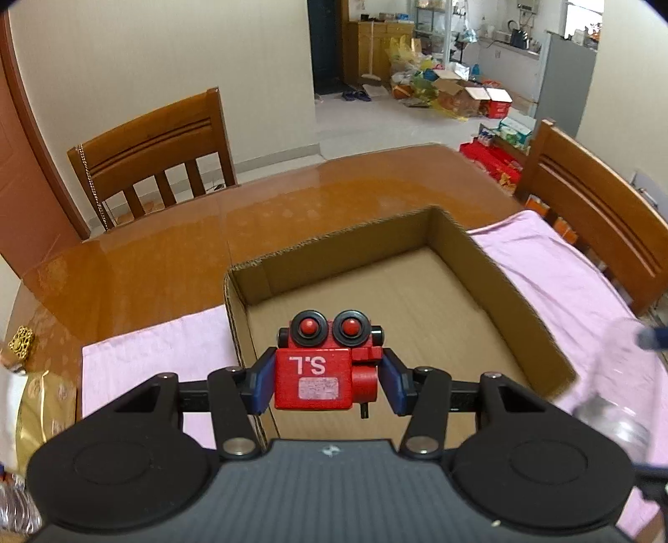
How distant is the glossy table located at 292,217 from the cardboard box located at 500,283?
A: 24.5 in
B: 50.6 in
C: 11.8 in
D: 104.5 in
-> C: 11.8 in
What's the depth to the spot at 404,87?
A: 249.5 in
B: 115.9 in
-> B: 115.9 in
Which is nearer in depth, the red robot toy located at 327,368 or the cardboard box located at 500,283?
A: the cardboard box
B: the red robot toy
-> B: the red robot toy
depth of the spot at 158,149
A: 23.2 in
B: 13.6 in
-> A: 23.2 in
Which has the larger distance to the camera, the glossy table located at 292,217 or the spot at 379,117?
A: the glossy table located at 292,217
B: the spot at 379,117
-> B: the spot at 379,117
Compute the depth of the spot at 127,305 in camera coordinates.
A: 14.0 in
B: 29.2 in
-> A: 14.0 in
depth from camera for the spot at 509,53
A: 203.1 in
B: 113.3 in
-> B: 113.3 in
does the camera sit more than 50 in from the spot at 439,112
A: No
B: Yes
-> B: Yes
